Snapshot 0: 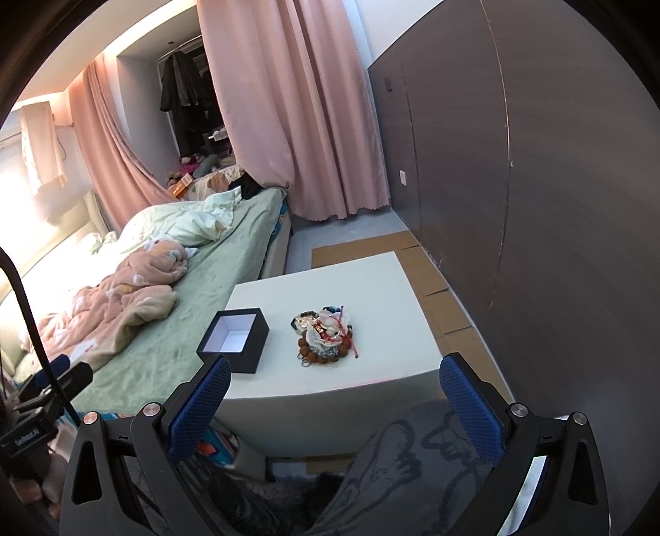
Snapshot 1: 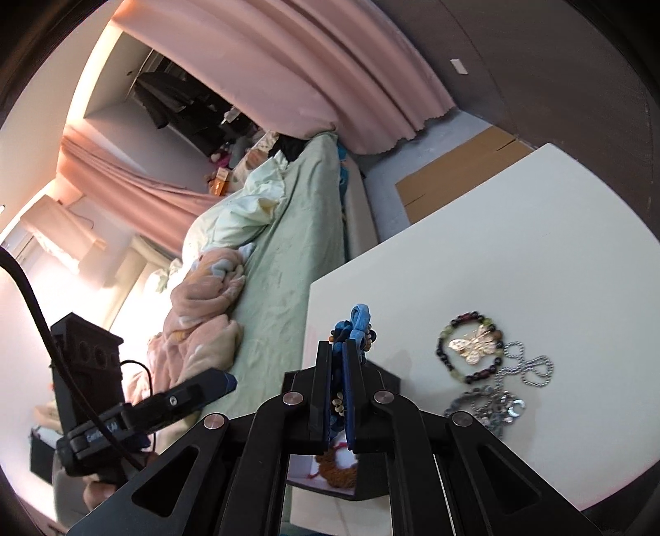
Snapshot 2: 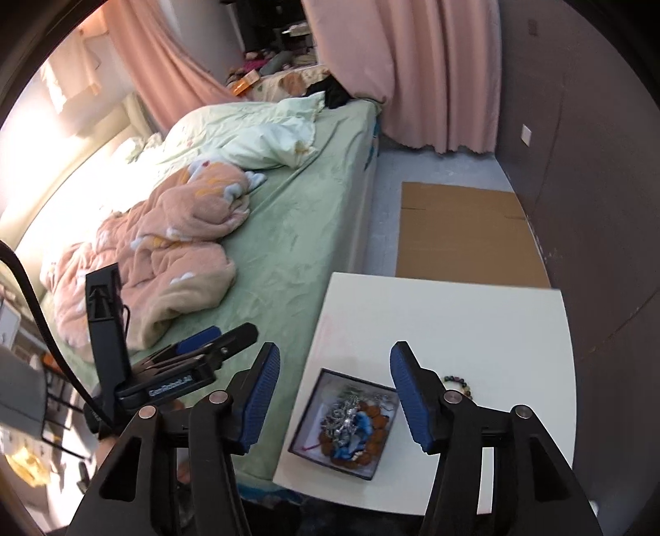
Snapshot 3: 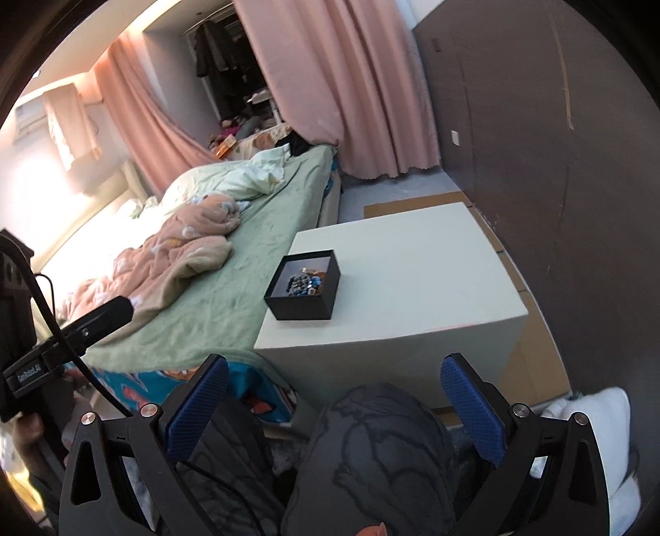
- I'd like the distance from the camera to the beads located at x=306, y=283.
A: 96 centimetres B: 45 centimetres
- B: 45 centimetres
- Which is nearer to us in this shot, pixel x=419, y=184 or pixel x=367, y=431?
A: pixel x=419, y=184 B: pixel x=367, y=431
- B: pixel x=367, y=431
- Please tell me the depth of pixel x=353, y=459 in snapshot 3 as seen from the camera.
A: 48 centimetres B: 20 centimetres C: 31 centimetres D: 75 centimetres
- B: 20 centimetres
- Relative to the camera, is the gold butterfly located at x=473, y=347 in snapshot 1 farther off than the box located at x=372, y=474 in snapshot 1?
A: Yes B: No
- A: Yes
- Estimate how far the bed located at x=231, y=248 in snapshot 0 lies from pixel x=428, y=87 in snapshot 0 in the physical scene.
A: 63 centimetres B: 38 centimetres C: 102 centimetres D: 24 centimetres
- C: 102 centimetres
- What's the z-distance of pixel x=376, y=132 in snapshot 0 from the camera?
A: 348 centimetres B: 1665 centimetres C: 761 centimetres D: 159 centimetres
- D: 159 centimetres
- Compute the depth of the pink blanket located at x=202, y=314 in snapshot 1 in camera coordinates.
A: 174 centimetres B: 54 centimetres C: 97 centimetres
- B: 54 centimetres
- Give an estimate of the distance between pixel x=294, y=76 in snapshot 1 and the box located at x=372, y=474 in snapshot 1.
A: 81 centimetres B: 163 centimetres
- B: 163 centimetres
